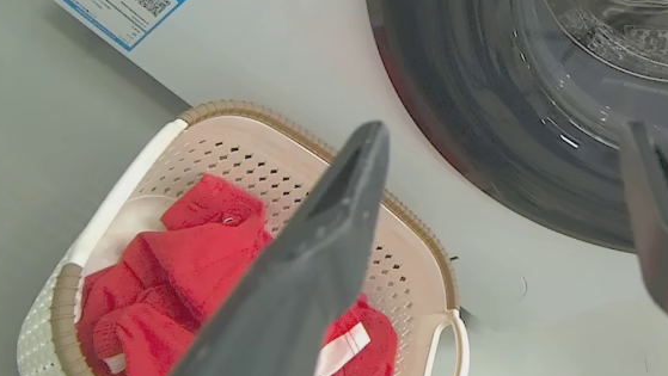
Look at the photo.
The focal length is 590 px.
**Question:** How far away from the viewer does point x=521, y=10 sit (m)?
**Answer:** 0.404 metres

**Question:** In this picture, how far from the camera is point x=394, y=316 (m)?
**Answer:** 0.570 metres

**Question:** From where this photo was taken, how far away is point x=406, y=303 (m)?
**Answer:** 0.563 metres

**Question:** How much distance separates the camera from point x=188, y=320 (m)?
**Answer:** 0.469 metres

